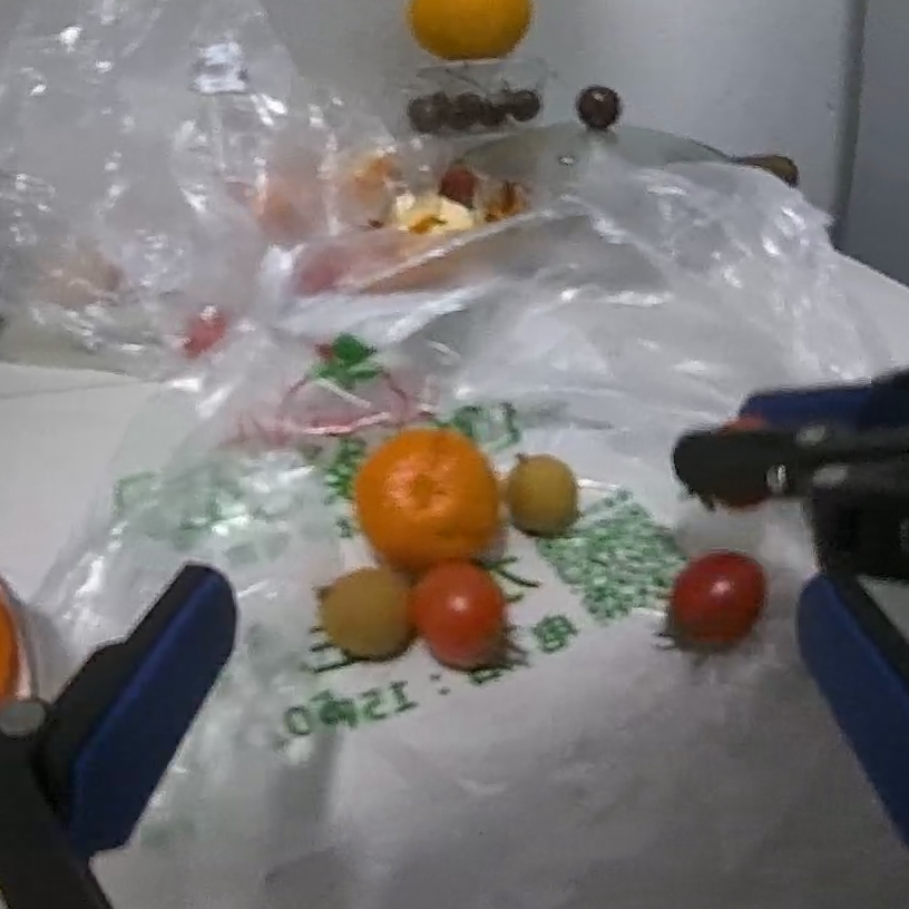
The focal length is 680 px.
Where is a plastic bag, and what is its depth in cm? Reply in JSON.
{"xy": [611, 872], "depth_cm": 12.2}
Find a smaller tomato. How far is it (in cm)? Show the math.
Position in the image: (456, 600)
Opposite edges: (410, 615), (505, 615)
Apparent size = 505 − 410 = 95 px
Actual size ≈ 2.5 cm
Distance = focal length × actual size ÷ apparent size = 680 × 2.5 ÷ 95 = 17.9 cm
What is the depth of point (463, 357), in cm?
25.6
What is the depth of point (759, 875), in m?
0.117
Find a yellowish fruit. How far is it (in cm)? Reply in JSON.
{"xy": [468, 8], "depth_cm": 45.9}
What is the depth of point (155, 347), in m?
0.315
